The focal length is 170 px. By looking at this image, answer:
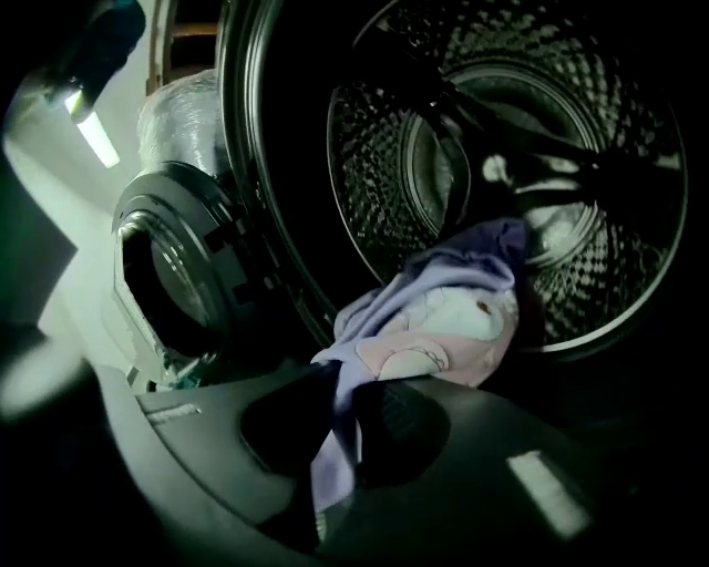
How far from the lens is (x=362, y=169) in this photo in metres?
0.346

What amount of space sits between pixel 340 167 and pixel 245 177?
20.2 cm

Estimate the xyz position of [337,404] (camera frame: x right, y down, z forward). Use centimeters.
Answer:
(-1.1, 8.4, 9.7)

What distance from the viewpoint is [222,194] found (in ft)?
0.567

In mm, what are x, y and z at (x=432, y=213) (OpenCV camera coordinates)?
(244, -206, 469)

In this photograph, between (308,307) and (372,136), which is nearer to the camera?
(308,307)

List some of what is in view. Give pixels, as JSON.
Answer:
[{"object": "lavender cloth", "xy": [443, 322]}]

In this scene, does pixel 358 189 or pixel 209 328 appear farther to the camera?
pixel 358 189

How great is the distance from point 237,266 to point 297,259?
0.085m

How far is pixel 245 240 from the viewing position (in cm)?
18.7

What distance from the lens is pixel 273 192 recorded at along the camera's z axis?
15.1 cm

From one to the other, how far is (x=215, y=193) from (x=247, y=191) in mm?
45

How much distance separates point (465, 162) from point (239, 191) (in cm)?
46.8

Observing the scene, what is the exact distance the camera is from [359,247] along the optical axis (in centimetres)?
23.6

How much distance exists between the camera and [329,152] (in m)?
0.176

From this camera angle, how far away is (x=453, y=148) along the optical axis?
314mm

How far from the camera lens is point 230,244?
0.180 meters

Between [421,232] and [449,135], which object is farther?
[421,232]
